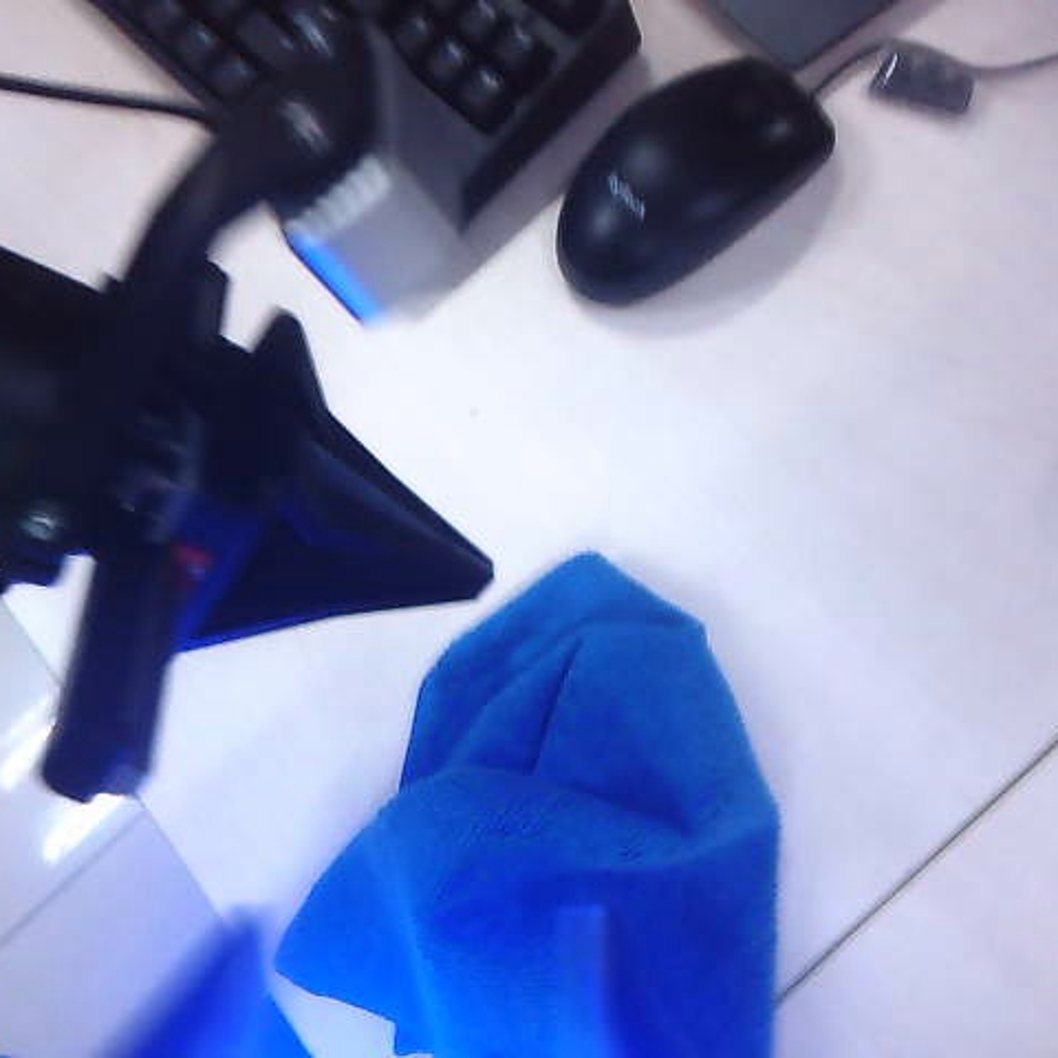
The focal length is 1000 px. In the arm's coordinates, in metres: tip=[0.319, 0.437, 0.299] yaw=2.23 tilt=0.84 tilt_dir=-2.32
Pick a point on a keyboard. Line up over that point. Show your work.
Keyboard: at (488, 78)
Spot straight below the gripper: (613, 848)
Gap right in the image ≈ -0.046 m
Gap up in the image ≈ 0.269 m
Image right, in the arm's axes = (cos(yaw), sin(yaw)) = (cos(2.23), sin(2.23)) = (-0.612, 0.790)
Image up, in the arm's axes = (-sin(yaw), cos(yaw)) = (-0.790, -0.612)
Move = gap right · image right + gap up · image up = -0.046 · (-0.612, 0.790) + 0.269 · (-0.790, -0.612) = (-0.184, -0.201) m
Target = tip + move = (0.319, 0.437) + (-0.184, -0.201) = (0.135, 0.236) m
Length of the move = √((-0.184)² + (-0.201)²) = 0.273 m
Lined up already (within 0.02 m)? 0.273 ≥ 0.02, so no
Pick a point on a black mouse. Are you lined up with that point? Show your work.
Black mouse: at (708, 153)
Spot straight below the gripper: (613, 848)
Gap right in the image ≈ 0.034 m
Gap up in the image ≈ 0.236 m
Image right, in the arm's axes = (cos(yaw), sin(yaw)) = (cos(2.23), sin(2.23)) = (-0.612, 0.790)
Image up, in the arm's axes = (-sin(yaw), cos(yaw)) = (-0.790, -0.612)
Move = gap right · image right + gap up · image up = 0.034 · (-0.612, 0.790) + 0.236 · (-0.790, -0.612) = (-0.207, -0.118) m
Target = tip + move = (0.319, 0.437) + (-0.207, -0.118) = (0.112, 0.319) m
Length of the move = √((-0.207)² + (-0.118)²) = 0.238 m
Lined up (within 0.02 m)? 0.238 ≥ 0.02, so no
